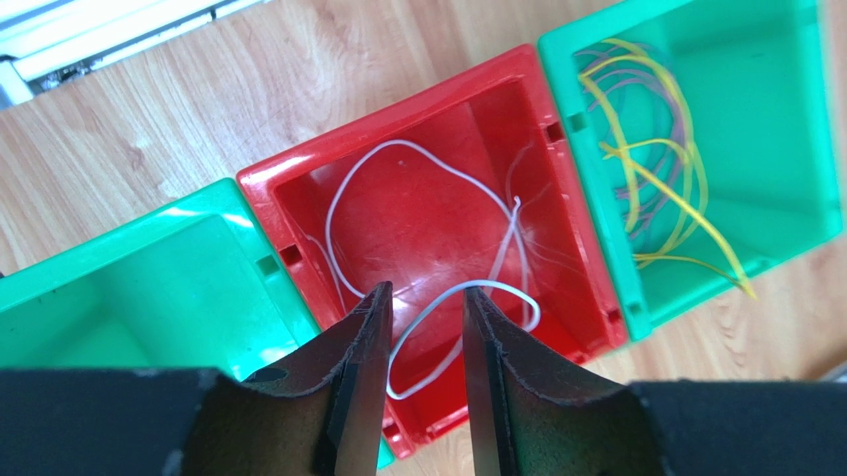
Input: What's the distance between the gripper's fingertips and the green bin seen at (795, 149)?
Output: 19.4 cm.
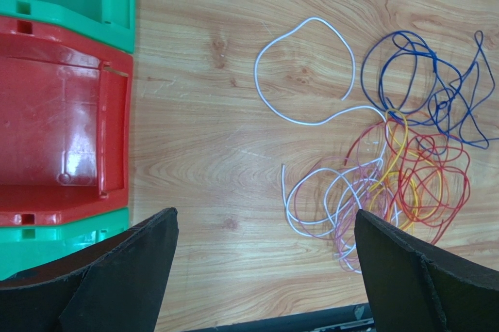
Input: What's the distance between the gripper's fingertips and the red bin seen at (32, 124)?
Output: 21.9 cm.
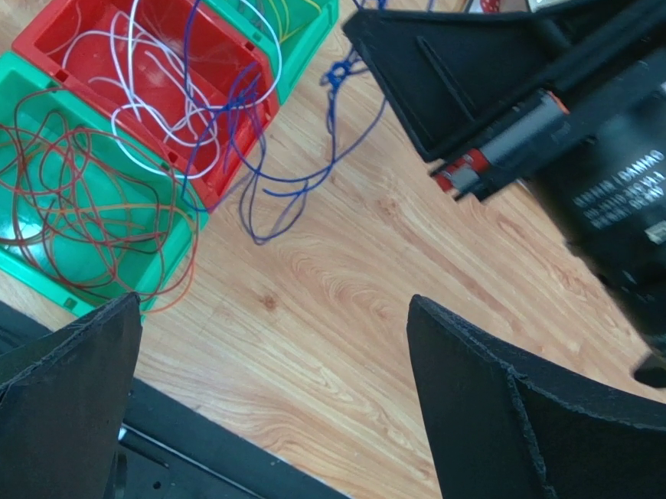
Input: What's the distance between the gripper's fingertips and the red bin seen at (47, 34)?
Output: 29.0 cm.
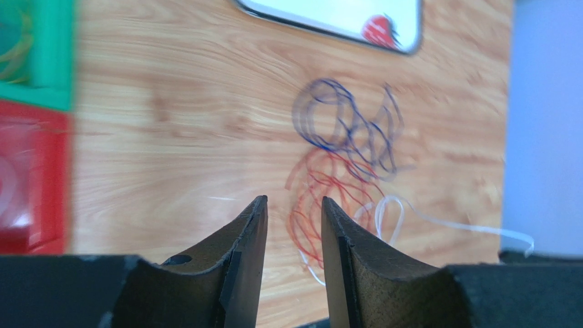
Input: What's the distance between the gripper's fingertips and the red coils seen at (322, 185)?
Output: 28.1 cm.
